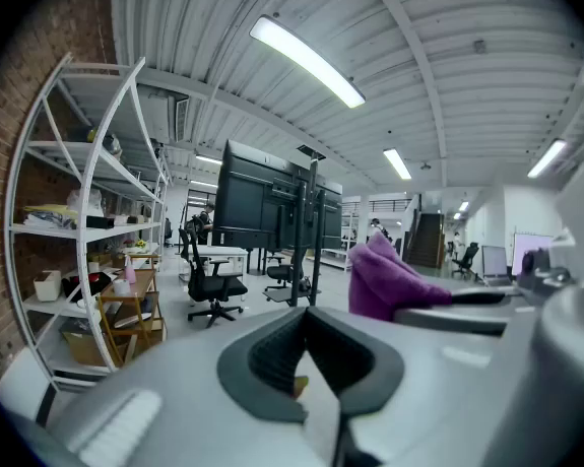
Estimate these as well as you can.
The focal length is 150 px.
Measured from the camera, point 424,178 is 3.05 m away.
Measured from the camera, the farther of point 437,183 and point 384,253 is point 437,183.
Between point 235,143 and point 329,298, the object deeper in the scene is point 329,298.
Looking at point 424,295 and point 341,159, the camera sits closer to point 424,295.
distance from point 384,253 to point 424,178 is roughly 4.65 m
